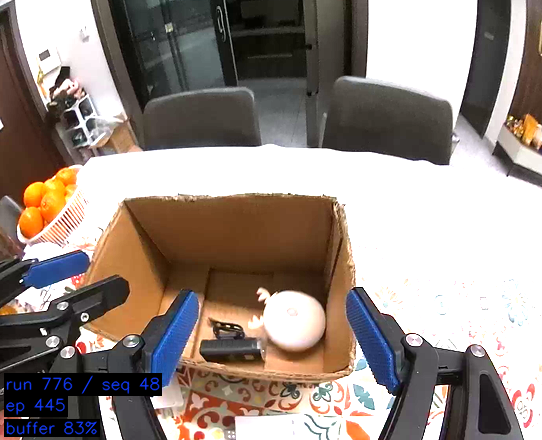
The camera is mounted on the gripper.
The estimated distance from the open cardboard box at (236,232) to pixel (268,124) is 1.97 m.
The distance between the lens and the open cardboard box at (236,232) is 0.26 m.
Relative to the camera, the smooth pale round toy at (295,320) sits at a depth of 0.24 m.
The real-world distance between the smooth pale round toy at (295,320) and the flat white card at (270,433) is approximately 0.13 m.
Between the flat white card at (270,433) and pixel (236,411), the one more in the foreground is the flat white card at (270,433).
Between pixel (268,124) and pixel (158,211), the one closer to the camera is pixel (158,211).
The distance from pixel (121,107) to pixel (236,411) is 1.86 m.
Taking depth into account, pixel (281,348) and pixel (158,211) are 0.21 m apart.
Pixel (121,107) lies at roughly 1.36 m from the camera.
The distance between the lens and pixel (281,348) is 0.26 m.
